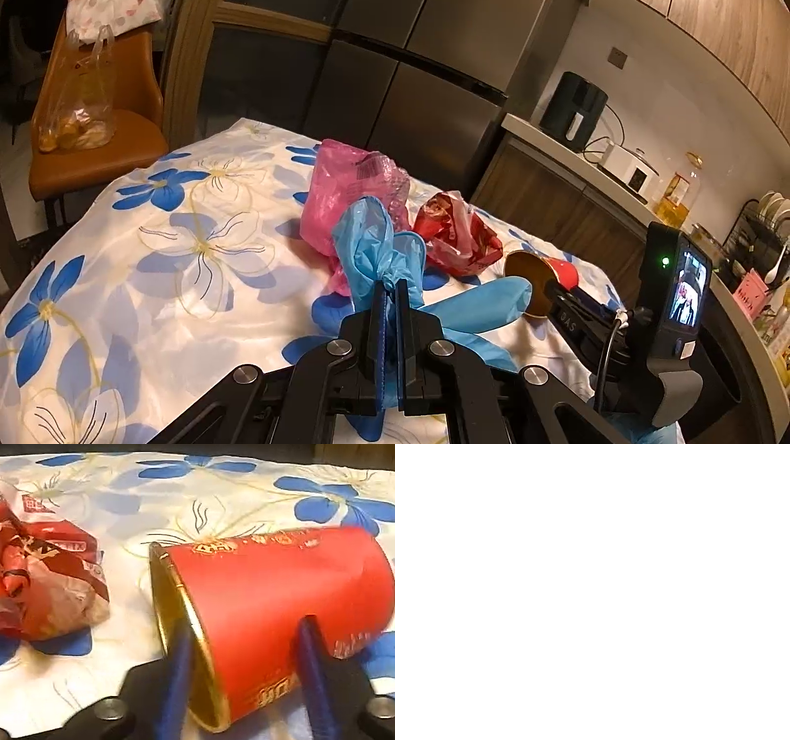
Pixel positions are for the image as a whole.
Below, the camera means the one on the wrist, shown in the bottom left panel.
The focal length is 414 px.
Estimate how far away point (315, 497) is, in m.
0.292
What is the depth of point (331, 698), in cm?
8.4
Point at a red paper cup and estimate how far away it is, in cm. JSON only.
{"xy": [282, 588], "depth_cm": 13.1}
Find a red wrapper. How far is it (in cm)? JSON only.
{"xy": [6, 569], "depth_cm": 13.1}
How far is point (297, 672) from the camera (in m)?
0.122
